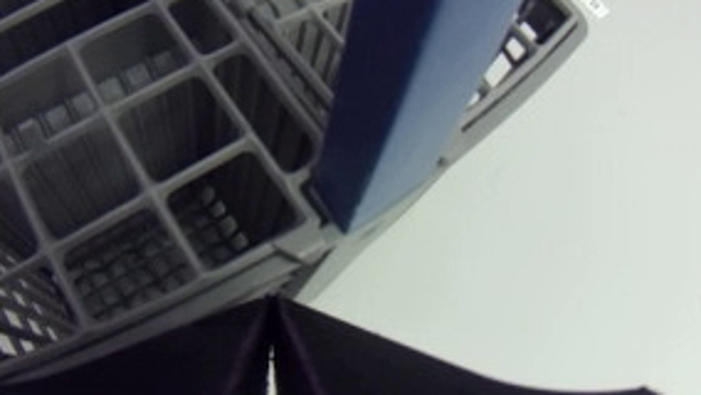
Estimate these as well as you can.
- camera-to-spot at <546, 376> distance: 8.5in
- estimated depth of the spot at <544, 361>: 8.5in
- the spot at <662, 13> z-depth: 12.7in
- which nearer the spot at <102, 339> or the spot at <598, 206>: the spot at <102, 339>
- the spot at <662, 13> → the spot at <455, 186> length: 8.7in
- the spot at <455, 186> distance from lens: 9.3in
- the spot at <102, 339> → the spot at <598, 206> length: 9.3in
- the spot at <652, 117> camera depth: 11.1in
